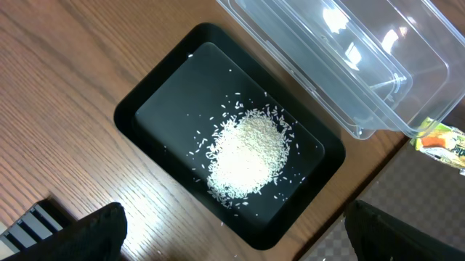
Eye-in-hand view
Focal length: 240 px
Could you work out how far sideways the hand has to go to line up with the black tray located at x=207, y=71, in centimeters? Just the number. Count right as positive.
Answer: -3.9
Robot, how far forward along the gripper's axis is the black tray from your fingertips, in centimeters? Just the number.
Answer: 28.1
Tell me the sideways distance I'd have to cover to line up with the snack wrapper. Report lengths in centimeters. Just the number. Use signs: + is right.
Answer: 31.9
How much does the wrist need to advance for the fingertips to be even with the snack wrapper, in centimeters? Just the number.
Answer: 24.3
